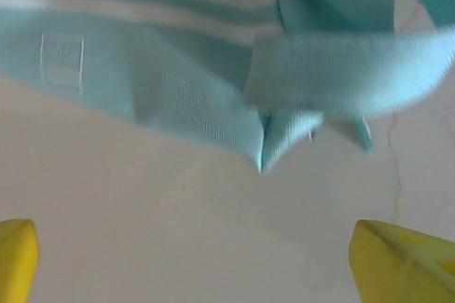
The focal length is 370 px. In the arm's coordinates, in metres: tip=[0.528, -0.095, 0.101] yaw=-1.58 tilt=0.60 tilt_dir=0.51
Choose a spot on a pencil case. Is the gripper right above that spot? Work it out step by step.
Pencil case: pixel (127, 25)
Where the gripper would land: (249, 189)
Gap right in the picture ≈ -0.039 m
Gap up in the picture ≈ 0.068 m
Picture right, in the arm's axes = (cos(yaw), sin(yaw)) = (cos(-1.58), sin(-1.58)) = (-0.009, -1.000)
Picture up, in the arm's axes = (-sin(yaw), cos(yaw)) = (1.000, -0.009)
Move = gap right × picture right + gap up × picture up = -0.039 × (-0.009, -1.000) + 0.068 × (1.000, -0.009) = (0.068, 0.038) m
New position = tip + move = (0.528, -0.095) + (0.068, 0.038) = (0.596, -0.057) m
Length of the move = √(0.068² + 0.038²) = 0.078 m
Lined up (within 0.02 m)? 0.078 ≥ 0.02, so no
